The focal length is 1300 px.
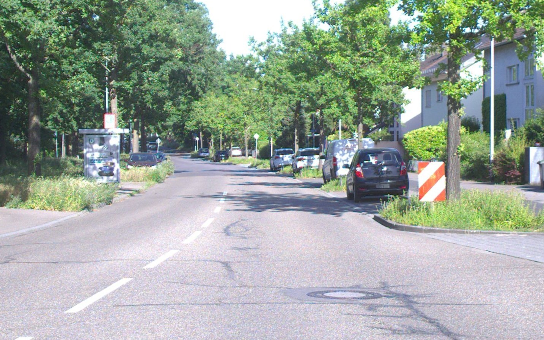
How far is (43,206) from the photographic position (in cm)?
3396

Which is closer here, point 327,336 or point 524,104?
point 327,336

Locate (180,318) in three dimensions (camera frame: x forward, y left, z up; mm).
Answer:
(11582, 816, -1317)

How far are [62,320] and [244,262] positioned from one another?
20.2ft

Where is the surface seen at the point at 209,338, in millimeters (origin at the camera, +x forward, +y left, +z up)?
(10593, 505, -1362)

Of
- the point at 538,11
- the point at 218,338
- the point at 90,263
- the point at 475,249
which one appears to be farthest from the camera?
the point at 538,11

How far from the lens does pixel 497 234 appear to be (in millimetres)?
22052

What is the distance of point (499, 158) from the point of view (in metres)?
52.2

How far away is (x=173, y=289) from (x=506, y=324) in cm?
408

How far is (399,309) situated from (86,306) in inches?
117

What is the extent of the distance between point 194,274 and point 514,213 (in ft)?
32.8

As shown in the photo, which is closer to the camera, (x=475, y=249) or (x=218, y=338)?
(x=218, y=338)

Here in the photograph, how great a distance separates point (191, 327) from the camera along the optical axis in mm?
11002

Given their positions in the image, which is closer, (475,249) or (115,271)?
(115,271)

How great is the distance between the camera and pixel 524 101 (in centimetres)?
6963

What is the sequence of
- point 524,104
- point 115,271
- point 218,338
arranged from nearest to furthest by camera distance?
point 218,338
point 115,271
point 524,104

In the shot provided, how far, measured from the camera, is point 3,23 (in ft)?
101

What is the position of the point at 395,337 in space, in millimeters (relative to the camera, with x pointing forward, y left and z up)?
(10743, -1016, -1372)

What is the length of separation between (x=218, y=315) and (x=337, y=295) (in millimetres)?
1974

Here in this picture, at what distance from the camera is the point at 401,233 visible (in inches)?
932

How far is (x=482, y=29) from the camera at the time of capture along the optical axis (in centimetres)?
2557

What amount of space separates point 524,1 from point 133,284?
12173 mm

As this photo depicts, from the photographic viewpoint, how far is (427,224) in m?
24.2
